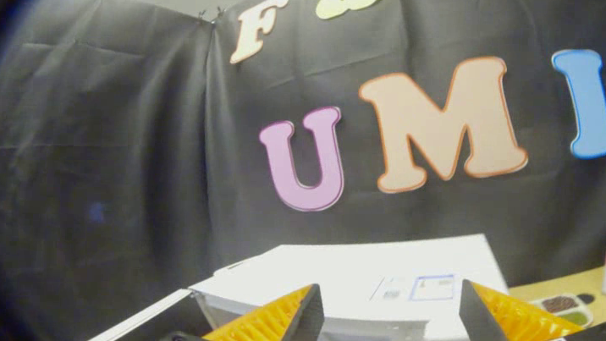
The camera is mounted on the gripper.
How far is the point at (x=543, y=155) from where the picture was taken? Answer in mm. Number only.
406
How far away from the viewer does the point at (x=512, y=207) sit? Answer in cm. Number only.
45.2
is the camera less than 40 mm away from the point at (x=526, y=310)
no
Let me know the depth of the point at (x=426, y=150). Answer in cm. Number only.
55.3
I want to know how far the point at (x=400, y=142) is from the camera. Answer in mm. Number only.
585
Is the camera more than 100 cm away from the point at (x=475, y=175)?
no
